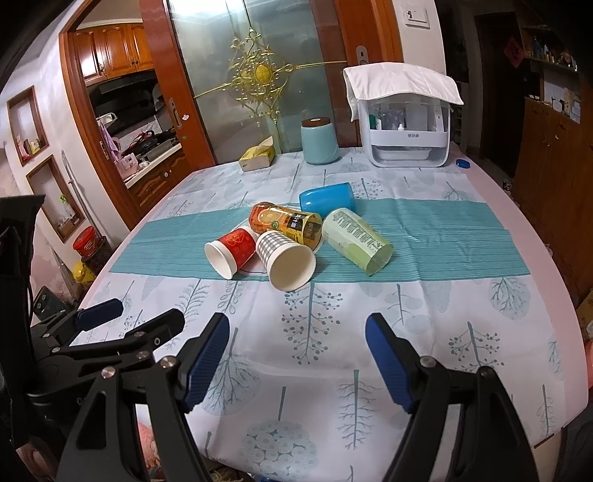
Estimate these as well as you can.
**Guess how far the pale green cup near 358,241 is from the lens. I need it in millimeters. Roughly is fine. Answer in a sentence.**
The distance between the lens and the pale green cup near 358,241 is 306 mm.

**Which sits in front relative to the camera, the blue plastic cup near 328,200 or the red paper cup near 231,252? Answer in a sentence.**
Out of the blue plastic cup near 328,200 and the red paper cup near 231,252, closest to the camera is the red paper cup.

**Is the orange printed cup near 285,222 less than 200 mm from the camera? Yes or no?**
No.

**is the camera less than 100 mm away from the grey checked paper cup near 284,257
Yes or no?**
No.

**Quick one: depth of the spot at 219,205? I need it in millimeters. Roughly is fine. Answer in a sentence.**
Relative to the camera, the spot at 219,205 sits at a depth of 580 mm.

**Now find how far the grey checked paper cup near 284,257 is from the orange printed cup near 285,222. I need it in millimeters. Roughly is fine. Answer in a sentence.**
The 3D distance between the orange printed cup near 285,222 and the grey checked paper cup near 284,257 comes to 87 mm.

**Between the spot at 281,437 and the spot at 136,278, what's closest to the camera? Answer in a sentence.**
Between the spot at 281,437 and the spot at 136,278, the one more in the foreground is the spot at 281,437.

**Which of the spot at 420,377 and the spot at 385,234 is at the front, depth-wise? Answer in a sentence.**
Comparing the spot at 420,377 and the spot at 385,234, the smaller distance from the camera belongs to the spot at 420,377.

